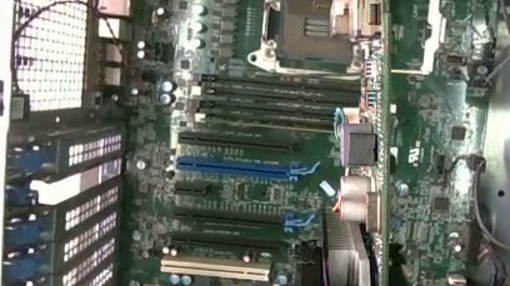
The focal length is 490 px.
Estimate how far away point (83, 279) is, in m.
0.334
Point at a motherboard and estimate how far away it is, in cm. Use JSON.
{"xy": [286, 116], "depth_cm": 39.2}
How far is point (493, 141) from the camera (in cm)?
41.1
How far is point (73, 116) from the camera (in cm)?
34.0
